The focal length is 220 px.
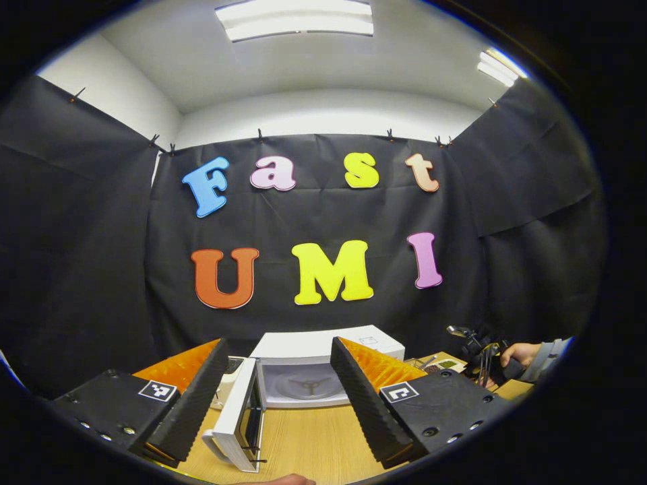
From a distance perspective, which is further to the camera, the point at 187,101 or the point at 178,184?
the point at 187,101

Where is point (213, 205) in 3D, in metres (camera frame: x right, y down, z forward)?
(-0.533, -0.210, 0.942)

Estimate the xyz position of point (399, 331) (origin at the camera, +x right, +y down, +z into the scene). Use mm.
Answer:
(381, 471, 912)

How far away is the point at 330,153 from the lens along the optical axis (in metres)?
1.11

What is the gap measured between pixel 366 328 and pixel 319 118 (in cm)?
191.2

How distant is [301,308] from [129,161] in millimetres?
1206

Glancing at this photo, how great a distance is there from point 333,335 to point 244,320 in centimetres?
39.7

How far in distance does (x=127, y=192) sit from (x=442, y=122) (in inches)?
107.61

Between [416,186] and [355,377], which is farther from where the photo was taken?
[416,186]

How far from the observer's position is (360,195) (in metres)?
1.06

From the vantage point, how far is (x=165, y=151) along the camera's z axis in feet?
3.13

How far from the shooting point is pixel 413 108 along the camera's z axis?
1.74 m

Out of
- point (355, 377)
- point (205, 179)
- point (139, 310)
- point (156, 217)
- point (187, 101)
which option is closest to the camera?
point (355, 377)

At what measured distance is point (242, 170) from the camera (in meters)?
1.01

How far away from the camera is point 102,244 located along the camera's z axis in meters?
0.53

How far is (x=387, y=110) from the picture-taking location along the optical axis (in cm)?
172.8

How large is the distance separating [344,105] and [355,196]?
1.45 meters

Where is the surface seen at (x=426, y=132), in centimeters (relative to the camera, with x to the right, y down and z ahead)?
(89.2, -100.6, 141.1)

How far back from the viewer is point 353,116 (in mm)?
1699

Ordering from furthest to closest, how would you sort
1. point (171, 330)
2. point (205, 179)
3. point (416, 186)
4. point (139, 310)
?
point (416, 186) > point (205, 179) > point (171, 330) > point (139, 310)

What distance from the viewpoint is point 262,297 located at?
866mm

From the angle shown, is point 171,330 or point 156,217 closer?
point 171,330

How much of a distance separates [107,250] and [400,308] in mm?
1353
